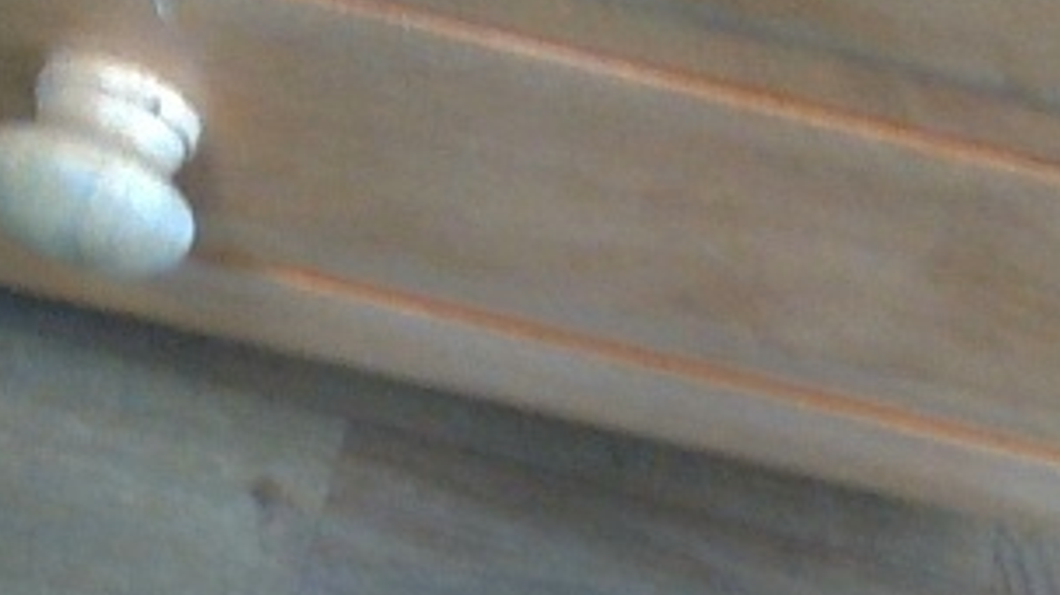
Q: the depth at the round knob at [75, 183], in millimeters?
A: Approx. 156 mm
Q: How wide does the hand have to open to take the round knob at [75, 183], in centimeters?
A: Approx. 2.1 cm
